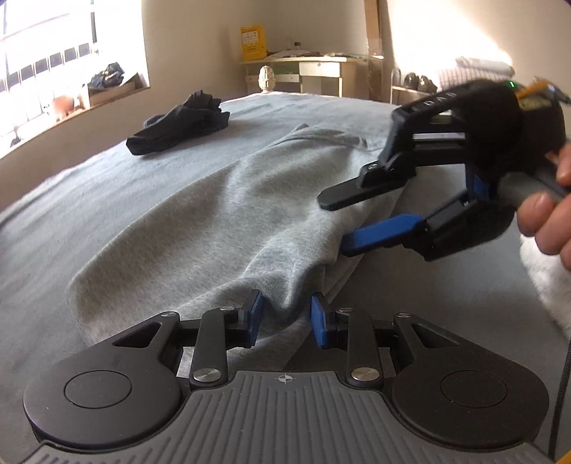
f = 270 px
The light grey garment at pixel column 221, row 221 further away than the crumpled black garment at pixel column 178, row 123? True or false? False.
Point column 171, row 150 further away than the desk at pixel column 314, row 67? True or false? False.
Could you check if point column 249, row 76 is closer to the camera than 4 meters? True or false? True.
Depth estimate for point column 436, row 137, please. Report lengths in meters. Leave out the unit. 0.133
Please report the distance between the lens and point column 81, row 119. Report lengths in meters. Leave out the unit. 0.997
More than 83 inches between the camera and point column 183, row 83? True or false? False.
